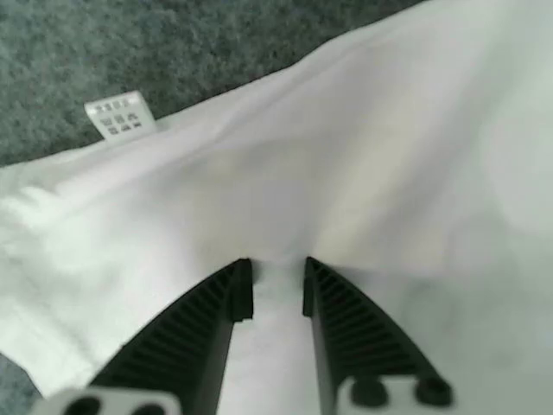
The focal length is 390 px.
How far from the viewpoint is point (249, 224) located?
14.8 centimetres

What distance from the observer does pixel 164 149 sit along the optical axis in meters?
0.14

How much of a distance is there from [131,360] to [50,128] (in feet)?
0.34

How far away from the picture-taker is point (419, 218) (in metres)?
0.15

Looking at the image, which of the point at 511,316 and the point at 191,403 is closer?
the point at 191,403

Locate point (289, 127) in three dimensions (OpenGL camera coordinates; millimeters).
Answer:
(5, 30, -143)

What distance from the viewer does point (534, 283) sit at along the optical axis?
142mm

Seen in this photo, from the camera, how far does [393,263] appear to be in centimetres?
14.8

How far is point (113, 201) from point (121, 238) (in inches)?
0.56

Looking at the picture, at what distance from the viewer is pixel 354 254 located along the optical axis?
14.9cm

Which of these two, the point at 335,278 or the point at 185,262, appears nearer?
the point at 335,278

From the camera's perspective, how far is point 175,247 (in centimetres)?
14.8

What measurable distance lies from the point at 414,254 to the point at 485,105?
5.9cm

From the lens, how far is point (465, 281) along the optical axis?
0.15 m

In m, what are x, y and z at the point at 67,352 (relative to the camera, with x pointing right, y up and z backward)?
(-0.080, -0.055, -0.150)

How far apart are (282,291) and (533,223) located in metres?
0.10

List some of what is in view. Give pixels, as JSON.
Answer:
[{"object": "small white label", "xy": [120, 113]}]

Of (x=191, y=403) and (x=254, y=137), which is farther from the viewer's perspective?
(x=254, y=137)
